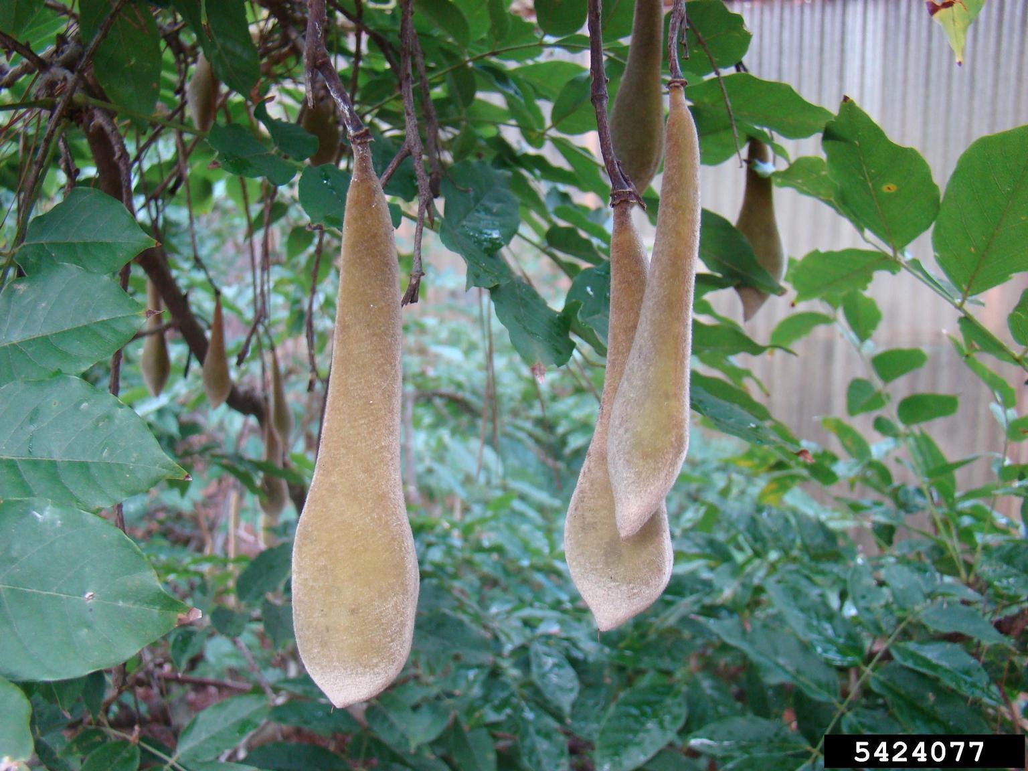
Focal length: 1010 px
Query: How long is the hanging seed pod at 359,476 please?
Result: 12.9cm
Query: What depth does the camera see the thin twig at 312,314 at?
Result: 35.4cm
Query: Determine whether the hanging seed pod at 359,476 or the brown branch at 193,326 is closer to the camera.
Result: The hanging seed pod
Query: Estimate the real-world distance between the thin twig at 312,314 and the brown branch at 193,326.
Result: 13.1cm
